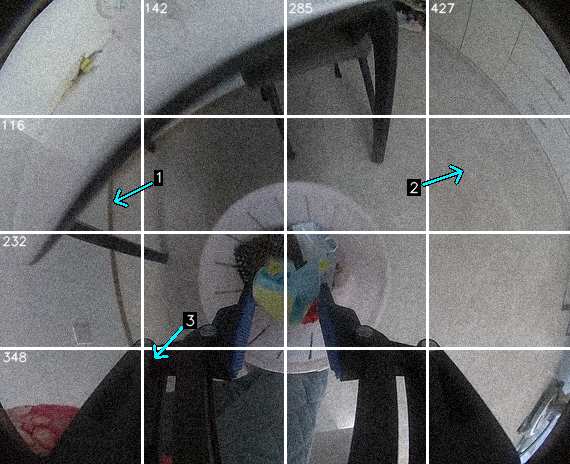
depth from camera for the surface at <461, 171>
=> 72.4 centimetres
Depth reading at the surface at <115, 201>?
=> 111.0 centimetres
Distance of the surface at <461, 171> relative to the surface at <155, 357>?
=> 113.6 centimetres
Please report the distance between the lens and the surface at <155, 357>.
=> 6.3 centimetres
